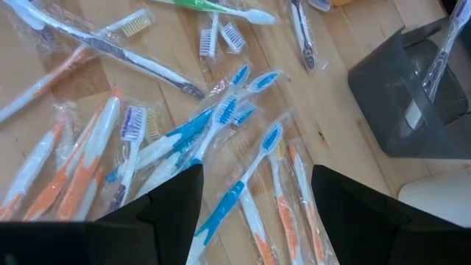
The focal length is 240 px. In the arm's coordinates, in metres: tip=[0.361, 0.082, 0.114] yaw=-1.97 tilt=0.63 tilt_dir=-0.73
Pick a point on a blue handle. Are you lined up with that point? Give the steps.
Blue handle: at (228, 202)
Spot straight below the gripper: (216, 181)
Gap right in the image ~ 0.009 m
Gap up in the image ~ -0.018 m
Image right, in the arm's axes = (cos(yaw), sin(yaw)) = (cos(-1.97), sin(-1.97)) = (-0.389, -0.921)
Image up, in the arm's axes = (-sin(yaw), cos(yaw)) = (0.921, -0.389)
Move = gap right * image right + gap up * image up = 0.009 * (-0.389, -0.921) + (-0.018) * (0.921, -0.389) = (-0.020, -0.001) m
Target = tip + move = (0.361, 0.082) + (-0.020, -0.001) = (0.341, 0.081) m
Distance to move = sqrt((-0.020)**2 + (-0.001)**2) = 0.02002 m
Lined up (within 0.02 m)? 0.02002 >= 0.02, so no
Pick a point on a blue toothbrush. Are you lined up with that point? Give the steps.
Blue toothbrush: at (268, 143)
Spot straight below the gripper: (216, 181)
Gap right in the image ~ 0.045 m
Gap up in the image ~ 0.035 m
Image right, in the arm's axes = (cos(yaw), sin(yaw)) = (cos(-1.97), sin(-1.97)) = (-0.389, -0.921)
Image up, in the arm's axes = (-sin(yaw), cos(yaw)) = (0.921, -0.389)
Move = gap right * image right + gap up * image up = 0.045 * (-0.389, -0.921) + 0.035 * (0.921, -0.389) = (0.015, -0.055) m
Target = tip + move = (0.361, 0.082) + (0.015, -0.055) = (0.376, 0.027) m
Distance to move = sqrt(0.015**2 + (-0.055)**2) = 0.057 m
Lined up (within 0.02 m)? 0.057 >= 0.02, so no
